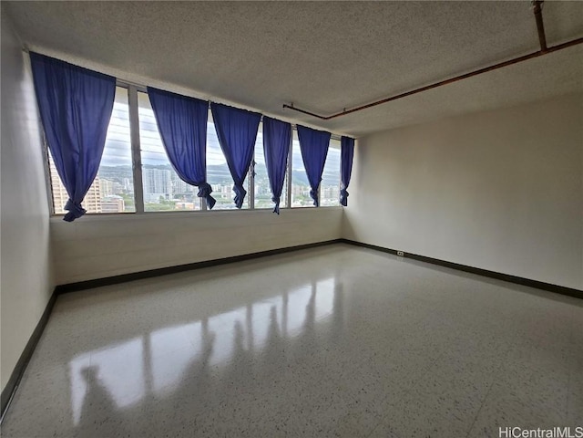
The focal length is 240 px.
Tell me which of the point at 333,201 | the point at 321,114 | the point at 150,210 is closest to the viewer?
the point at 150,210

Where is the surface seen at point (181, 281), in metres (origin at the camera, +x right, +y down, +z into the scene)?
(-1.47, 0.84, 3.25)

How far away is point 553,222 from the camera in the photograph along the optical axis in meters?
3.16

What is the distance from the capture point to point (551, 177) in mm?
3150

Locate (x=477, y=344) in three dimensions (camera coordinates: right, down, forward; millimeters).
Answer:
(1574, 1058, 2053)

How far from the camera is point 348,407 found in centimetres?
143

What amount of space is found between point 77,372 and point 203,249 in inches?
87.7

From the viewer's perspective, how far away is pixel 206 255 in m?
3.84

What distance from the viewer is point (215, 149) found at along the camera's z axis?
12.2 ft

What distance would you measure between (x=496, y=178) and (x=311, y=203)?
10.2 ft

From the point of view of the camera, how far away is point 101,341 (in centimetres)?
198

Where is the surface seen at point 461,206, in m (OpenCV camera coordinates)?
(2.77, -0.20, 3.96)

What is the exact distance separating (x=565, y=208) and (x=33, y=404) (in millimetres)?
5371

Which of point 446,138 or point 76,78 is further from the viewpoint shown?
point 446,138

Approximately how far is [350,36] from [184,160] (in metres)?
2.45

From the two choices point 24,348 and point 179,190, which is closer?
point 24,348

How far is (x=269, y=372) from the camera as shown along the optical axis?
5.56 ft

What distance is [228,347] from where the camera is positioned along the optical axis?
1.96 meters

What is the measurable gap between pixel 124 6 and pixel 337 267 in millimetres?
3815

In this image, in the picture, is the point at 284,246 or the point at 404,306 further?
the point at 284,246

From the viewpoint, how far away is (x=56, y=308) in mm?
2449

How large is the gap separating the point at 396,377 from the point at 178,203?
3287 mm

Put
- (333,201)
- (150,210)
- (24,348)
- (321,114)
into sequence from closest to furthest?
(24,348)
(150,210)
(321,114)
(333,201)
